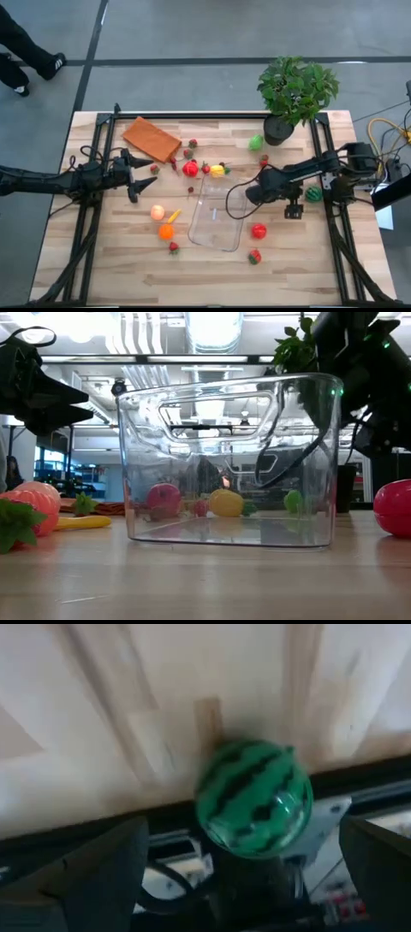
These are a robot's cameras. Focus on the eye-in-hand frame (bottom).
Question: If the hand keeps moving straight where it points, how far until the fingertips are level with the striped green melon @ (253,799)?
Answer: 3.5 cm.

